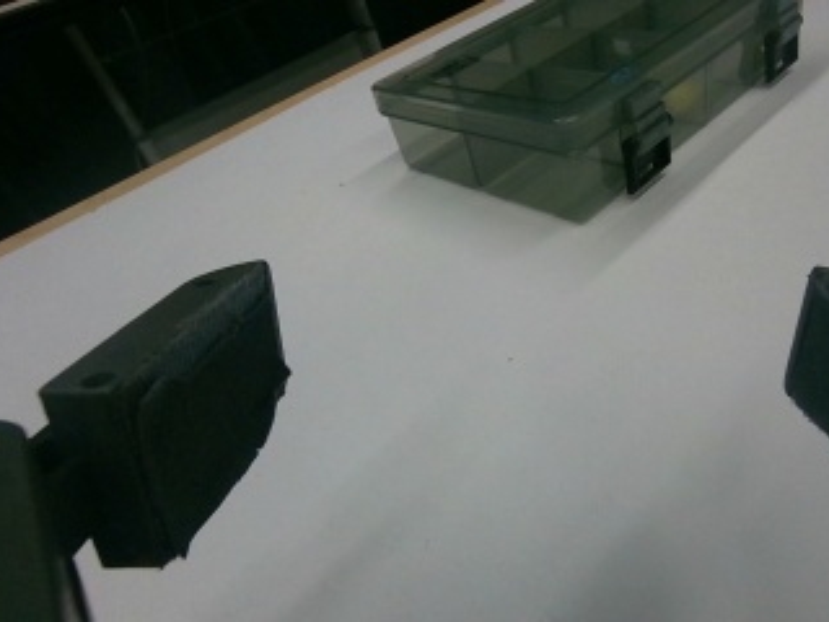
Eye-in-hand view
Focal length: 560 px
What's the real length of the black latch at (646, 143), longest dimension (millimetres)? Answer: 40 millimetres
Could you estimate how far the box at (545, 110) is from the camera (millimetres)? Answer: 214 millimetres
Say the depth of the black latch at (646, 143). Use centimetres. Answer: 22.4 centimetres
